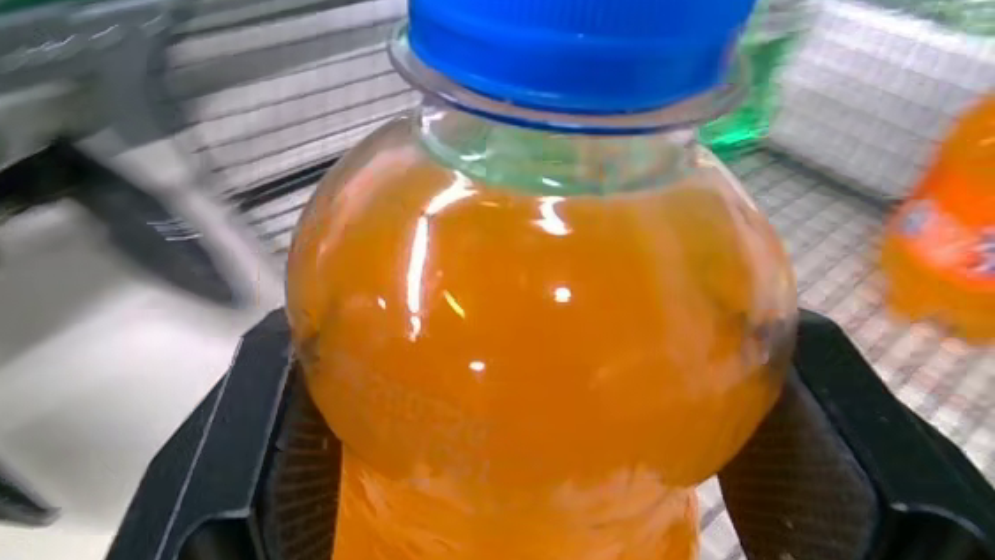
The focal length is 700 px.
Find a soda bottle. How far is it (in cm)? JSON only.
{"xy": [543, 387], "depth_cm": 6.2}
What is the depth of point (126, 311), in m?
0.260
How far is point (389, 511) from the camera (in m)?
0.081
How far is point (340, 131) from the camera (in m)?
0.388
